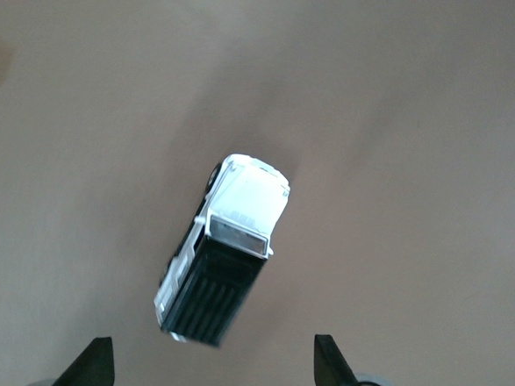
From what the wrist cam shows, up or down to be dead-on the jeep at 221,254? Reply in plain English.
I'd say up.

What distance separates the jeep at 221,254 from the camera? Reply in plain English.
About 209 mm from the camera.

